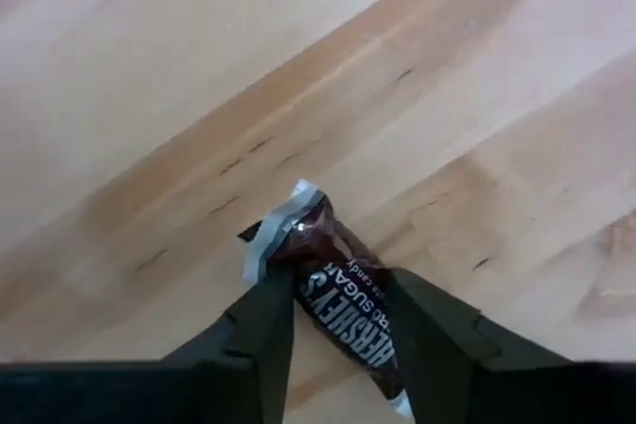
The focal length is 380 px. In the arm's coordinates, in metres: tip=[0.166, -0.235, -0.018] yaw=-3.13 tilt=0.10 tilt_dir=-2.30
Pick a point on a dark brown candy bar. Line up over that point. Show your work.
Dark brown candy bar: at (337, 307)
Going straight down, the gripper lands at: (341, 281)
Offset right in the picture ≈ -0.003 m
Offset up in the picture ≈ 0.001 m
Picture right, in the arm's axes = (cos(yaw), sin(yaw)) = (cos(-3.13), sin(-3.13)) = (-1.000, -0.012)
Picture up, in the arm's axes = (-sin(yaw), cos(yaw)) = (0.012, -1.000)
Move = offset right × picture right + offset up × picture up = -0.003 × (-1.000, -0.012) + 0.001 × (0.012, -1.000) = (0.003, -0.001) m
New position = tip + move = (0.166, -0.235) + (0.003, -0.001) = (0.169, -0.236) m
Length of the move = √(0.003² + (-0.001)²) = 0.003 m
Lined up before the move (within 0.02 m)? 0.003 < 0.02, so yes
